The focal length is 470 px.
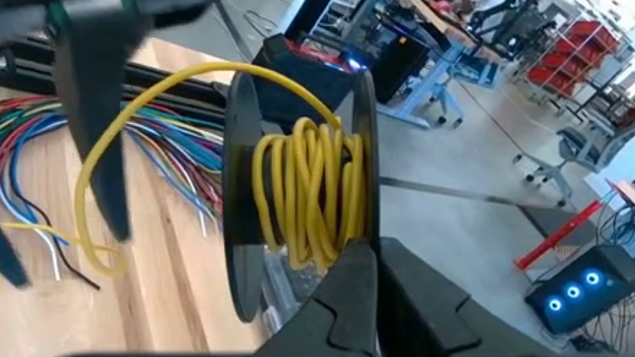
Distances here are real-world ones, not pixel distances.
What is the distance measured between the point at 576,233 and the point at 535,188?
46.78 inches

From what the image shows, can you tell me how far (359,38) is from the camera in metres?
3.58

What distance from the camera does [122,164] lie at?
0.546ft

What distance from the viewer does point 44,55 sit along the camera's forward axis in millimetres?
480

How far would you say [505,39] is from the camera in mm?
3193

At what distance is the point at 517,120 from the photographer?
15.493 ft

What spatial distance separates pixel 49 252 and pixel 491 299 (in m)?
2.35

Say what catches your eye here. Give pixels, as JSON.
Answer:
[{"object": "black spool", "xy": [243, 197]}]

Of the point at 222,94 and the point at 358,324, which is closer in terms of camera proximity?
the point at 358,324

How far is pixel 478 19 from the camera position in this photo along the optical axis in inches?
122.49

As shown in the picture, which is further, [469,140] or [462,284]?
[469,140]

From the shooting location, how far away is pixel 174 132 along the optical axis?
20.16 inches

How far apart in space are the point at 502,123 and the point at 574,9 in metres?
1.24

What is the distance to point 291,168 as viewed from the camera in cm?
12.4

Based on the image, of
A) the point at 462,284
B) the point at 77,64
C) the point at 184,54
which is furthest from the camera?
the point at 462,284

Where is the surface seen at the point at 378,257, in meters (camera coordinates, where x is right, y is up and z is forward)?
(0.012, -0.015, 0.090)

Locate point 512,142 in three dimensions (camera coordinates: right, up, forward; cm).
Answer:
(195.1, 36.0, 462.6)

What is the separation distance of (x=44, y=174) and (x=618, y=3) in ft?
16.64
